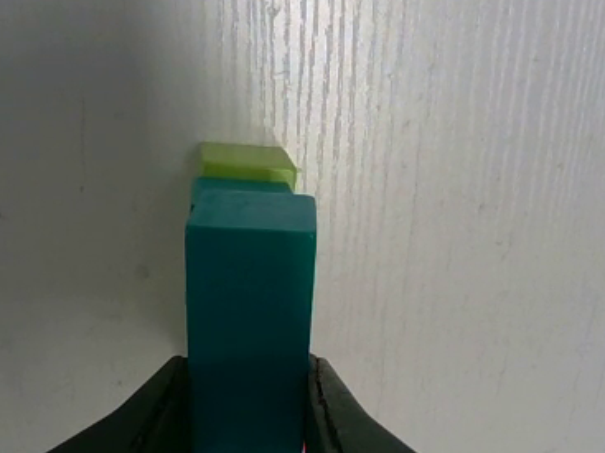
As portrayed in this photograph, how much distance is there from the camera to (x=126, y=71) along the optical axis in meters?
0.179

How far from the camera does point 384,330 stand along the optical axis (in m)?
0.220

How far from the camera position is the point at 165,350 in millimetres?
209

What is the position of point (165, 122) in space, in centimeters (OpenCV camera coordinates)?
(-3.9, -2.9, 18.6)

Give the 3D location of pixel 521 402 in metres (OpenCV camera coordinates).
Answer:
(0.083, 0.067, 0.241)

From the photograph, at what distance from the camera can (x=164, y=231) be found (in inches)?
7.71

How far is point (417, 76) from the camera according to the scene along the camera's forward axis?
0.635 ft

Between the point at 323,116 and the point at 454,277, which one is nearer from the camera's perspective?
the point at 323,116

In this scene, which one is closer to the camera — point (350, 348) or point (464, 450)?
point (350, 348)

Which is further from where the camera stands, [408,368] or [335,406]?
[408,368]

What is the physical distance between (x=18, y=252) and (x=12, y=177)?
0.023 metres

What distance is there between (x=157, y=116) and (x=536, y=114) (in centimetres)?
11.3

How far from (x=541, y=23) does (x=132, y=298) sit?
14.6 cm

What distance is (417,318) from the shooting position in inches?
8.70

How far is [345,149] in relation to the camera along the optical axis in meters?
0.197

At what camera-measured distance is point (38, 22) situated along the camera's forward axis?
17.2 centimetres

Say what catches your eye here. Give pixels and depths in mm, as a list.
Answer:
- teal bar [248,326]: 129 mm
- lime-green bottom block [248,160]: 181 mm

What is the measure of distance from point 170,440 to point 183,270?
10.5cm
